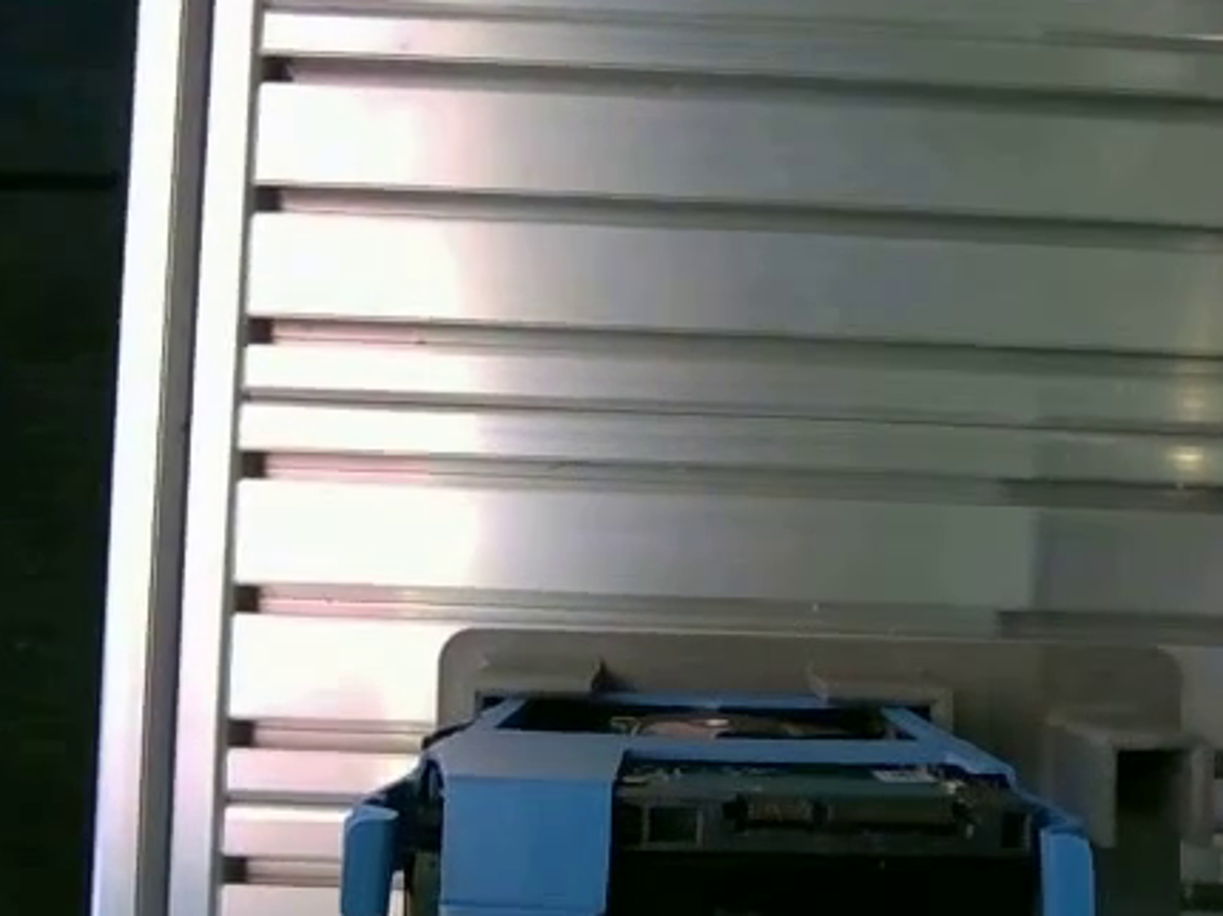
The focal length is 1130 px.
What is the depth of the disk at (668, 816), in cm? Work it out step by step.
True size: about 11.3 cm
Opposite edges: (359, 803), (1084, 834)
Apparent size = sqrt((1084 - 359)^2 + (834 - 803)^2) = 726 px
Depth = focal length * true size / apparent size = 1130 * 11.3 / 726 = 17.6 cm
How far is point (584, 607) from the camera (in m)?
0.333
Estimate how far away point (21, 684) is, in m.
1.132
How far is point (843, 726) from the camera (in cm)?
28.3
